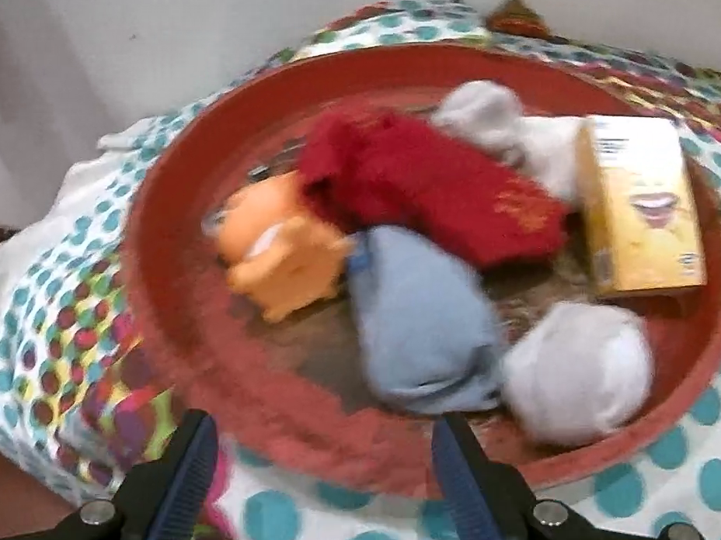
Getting the red tray near [285, 387] to the yellow box near [643, 237] means moving it which way on screen, right or left? Answer in JSON.
=> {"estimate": "right"}
To bring the yellow box near [643, 237] to the orange toy animal, is the motion to the right or to the left in the image? Answer in JSON.
=> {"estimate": "left"}
Considering the gripper fingers open to 1.9 cm, is the orange toy animal narrow enough to fit between them? Answer in JSON.
=> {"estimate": false}
